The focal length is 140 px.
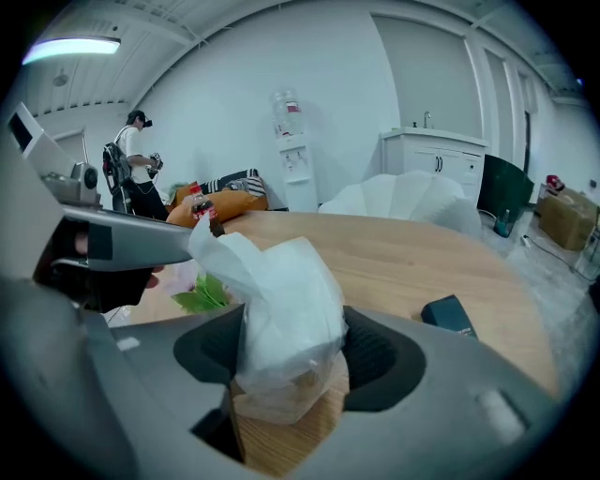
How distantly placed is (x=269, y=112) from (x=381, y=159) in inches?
50.10

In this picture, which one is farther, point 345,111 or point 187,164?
point 187,164

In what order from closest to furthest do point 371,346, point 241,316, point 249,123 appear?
point 371,346
point 241,316
point 249,123

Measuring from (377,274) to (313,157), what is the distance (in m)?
1.507

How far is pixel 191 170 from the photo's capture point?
169.3cm

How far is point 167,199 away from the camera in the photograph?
1.606m

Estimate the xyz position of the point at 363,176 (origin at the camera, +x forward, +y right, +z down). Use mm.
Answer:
(1379, 718, -655)

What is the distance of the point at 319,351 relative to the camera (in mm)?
64

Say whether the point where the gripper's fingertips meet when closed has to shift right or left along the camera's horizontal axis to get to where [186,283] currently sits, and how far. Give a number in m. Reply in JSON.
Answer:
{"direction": "left", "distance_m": 0.148}

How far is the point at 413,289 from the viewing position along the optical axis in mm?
142

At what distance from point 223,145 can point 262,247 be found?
1839mm

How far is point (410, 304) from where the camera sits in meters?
0.128

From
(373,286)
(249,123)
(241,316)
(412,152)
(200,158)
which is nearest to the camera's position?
(241,316)

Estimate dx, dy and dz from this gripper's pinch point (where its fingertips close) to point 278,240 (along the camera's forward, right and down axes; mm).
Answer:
(202, -32, -46)

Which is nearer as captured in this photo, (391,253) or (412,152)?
(391,253)

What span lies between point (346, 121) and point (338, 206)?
995mm

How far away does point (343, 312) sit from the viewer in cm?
8.0

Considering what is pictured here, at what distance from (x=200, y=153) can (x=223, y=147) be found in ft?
1.367

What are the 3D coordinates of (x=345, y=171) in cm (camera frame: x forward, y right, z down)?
(139.4, 52.2, -71.1)

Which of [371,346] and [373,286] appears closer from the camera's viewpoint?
[371,346]

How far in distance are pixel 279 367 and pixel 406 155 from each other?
1.322 metres

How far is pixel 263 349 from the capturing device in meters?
0.066

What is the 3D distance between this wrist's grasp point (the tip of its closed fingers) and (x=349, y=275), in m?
0.115

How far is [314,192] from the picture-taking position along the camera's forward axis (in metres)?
1.271

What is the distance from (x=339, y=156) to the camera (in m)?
1.324

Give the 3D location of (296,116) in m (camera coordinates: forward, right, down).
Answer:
(1.022, 0.001, -1.058)

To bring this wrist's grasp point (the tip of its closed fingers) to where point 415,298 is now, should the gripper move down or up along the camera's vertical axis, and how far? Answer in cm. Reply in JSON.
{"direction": "down", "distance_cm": 2.0}
